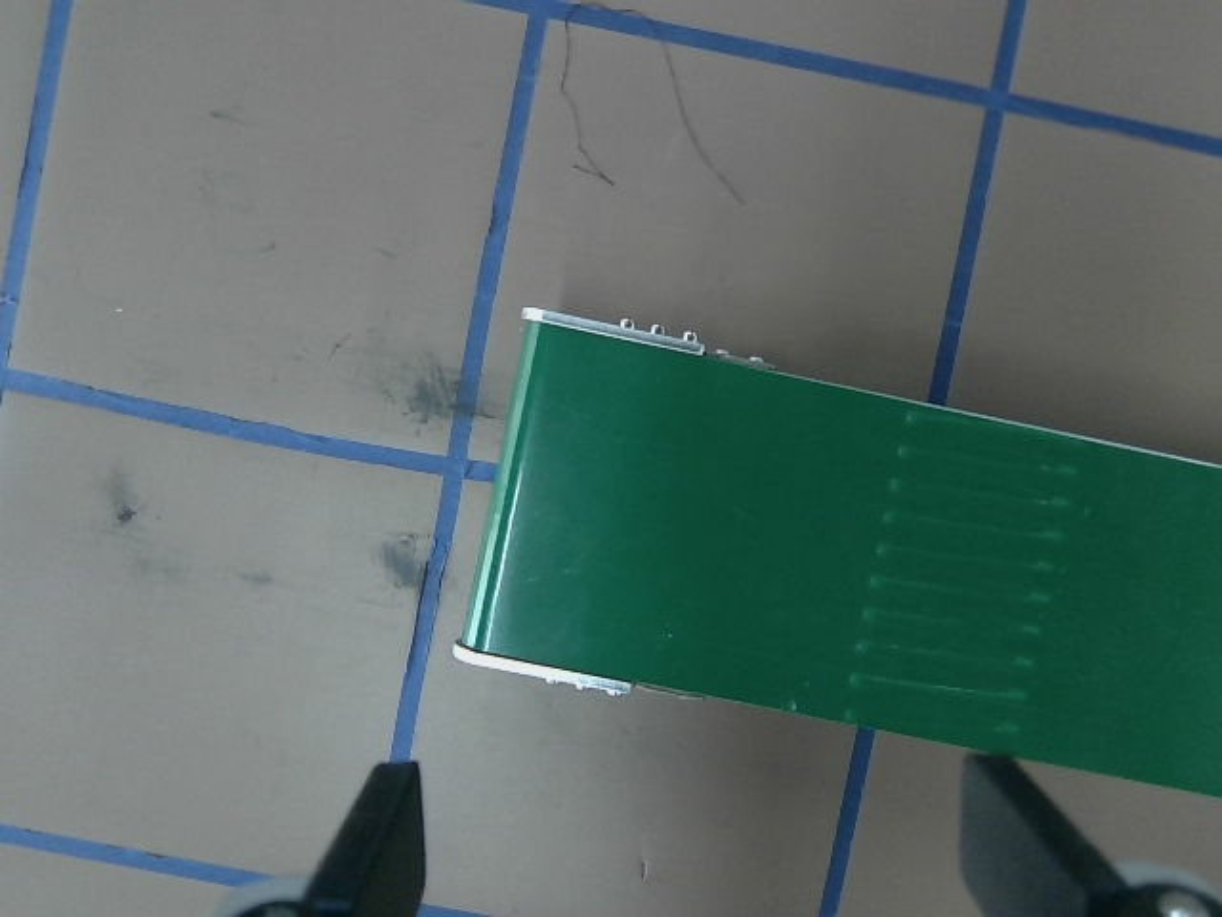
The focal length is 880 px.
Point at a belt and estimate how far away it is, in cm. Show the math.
Position in the image: (821, 537)
Opposite edges: (840, 721), (902, 400)
Size in the image = √((902 − 840)² + (721 − 400)²) = 327 px
Physical size ≈ 14.6 cm
Distance = focal length × physical size ÷ size in the image = 880 × 14.6 ÷ 327 = 39.3 cm
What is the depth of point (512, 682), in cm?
46.7
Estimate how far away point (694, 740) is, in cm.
47.0
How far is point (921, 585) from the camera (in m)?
0.398
